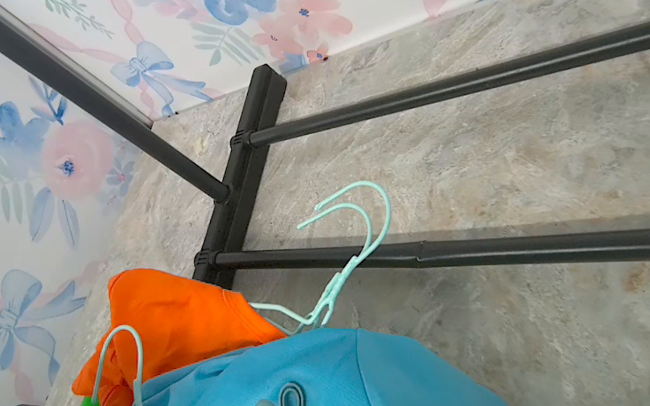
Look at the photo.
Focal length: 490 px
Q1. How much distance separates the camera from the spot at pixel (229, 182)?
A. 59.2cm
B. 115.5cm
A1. A

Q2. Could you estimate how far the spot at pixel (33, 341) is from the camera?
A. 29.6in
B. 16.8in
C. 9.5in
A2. A

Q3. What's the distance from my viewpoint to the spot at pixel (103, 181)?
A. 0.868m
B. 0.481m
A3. A

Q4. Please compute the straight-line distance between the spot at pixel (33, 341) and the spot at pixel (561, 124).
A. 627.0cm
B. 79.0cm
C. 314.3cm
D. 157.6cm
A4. B

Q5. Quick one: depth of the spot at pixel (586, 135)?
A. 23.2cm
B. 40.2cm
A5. B

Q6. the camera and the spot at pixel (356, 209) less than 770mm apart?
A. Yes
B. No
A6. A

